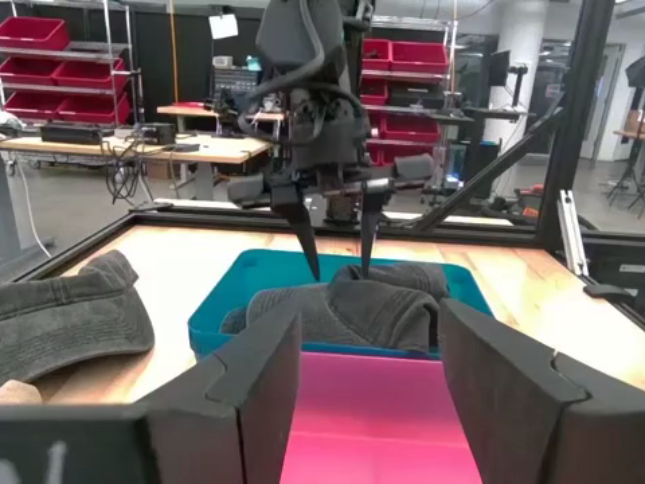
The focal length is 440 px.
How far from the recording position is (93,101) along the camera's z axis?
3.67 meters

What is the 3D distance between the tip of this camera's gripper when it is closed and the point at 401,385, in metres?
0.25

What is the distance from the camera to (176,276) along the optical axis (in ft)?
1.95

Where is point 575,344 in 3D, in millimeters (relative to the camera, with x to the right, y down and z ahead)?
(289, 117, 484)

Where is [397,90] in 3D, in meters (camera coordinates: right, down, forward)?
(0.590, -1.193, 3.429)

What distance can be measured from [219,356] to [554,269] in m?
0.75

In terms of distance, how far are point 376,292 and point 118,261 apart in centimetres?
27.6

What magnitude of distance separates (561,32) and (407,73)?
59.60 inches

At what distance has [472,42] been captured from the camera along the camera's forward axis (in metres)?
3.65

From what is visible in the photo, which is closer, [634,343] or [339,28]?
[339,28]

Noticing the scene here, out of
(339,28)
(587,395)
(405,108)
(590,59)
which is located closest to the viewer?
(587,395)

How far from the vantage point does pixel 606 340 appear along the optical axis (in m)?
0.49

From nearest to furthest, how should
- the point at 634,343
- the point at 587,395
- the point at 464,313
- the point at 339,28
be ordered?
the point at 587,395 < the point at 464,313 < the point at 339,28 < the point at 634,343

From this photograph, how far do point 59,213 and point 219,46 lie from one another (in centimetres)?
194.2

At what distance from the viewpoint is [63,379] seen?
0.38 m

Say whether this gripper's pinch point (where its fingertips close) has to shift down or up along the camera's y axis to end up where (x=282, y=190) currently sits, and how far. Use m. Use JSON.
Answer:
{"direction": "up", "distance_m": 0.065}

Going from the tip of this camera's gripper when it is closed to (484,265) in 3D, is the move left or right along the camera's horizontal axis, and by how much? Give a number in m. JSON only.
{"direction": "right", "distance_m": 0.252}

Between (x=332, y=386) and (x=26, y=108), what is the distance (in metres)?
4.30

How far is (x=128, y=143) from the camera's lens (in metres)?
2.10

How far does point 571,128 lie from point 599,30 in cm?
15.3

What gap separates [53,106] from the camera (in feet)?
12.00

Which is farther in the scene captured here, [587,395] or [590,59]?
[590,59]

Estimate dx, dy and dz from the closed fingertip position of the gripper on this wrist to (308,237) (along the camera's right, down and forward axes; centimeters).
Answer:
(-2.5, -2.4, 28.9)

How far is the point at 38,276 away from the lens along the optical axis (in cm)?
54.4

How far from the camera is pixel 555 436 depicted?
0.06 metres

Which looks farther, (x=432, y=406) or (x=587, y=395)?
(x=432, y=406)

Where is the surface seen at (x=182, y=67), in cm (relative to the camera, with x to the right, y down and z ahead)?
(-123.4, -153.1, 385.6)
